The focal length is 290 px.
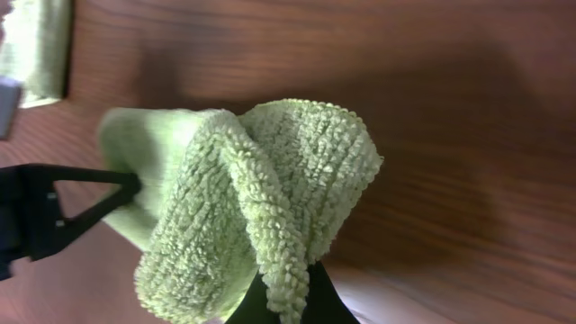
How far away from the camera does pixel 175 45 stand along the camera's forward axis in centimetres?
26.0

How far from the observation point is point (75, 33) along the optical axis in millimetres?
360

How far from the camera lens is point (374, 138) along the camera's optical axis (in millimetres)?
164

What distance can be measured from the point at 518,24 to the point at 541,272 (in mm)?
112

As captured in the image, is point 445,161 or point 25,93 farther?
point 25,93

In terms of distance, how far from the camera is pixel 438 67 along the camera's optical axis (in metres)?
0.15

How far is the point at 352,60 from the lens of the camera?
17.5 centimetres

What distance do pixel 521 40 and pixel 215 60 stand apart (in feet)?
0.64

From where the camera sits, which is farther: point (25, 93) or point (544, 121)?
point (25, 93)

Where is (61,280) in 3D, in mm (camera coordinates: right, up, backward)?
(-256, -137, -331)

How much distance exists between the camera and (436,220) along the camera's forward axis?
14.6 cm

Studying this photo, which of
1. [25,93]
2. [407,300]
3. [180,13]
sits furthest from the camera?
[25,93]

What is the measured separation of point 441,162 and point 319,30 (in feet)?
0.36

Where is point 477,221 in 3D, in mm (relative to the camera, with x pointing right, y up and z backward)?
(91, -29, -137)

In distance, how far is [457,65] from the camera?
146mm

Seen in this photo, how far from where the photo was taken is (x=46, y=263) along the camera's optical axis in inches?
13.86

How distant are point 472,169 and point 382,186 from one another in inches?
1.71
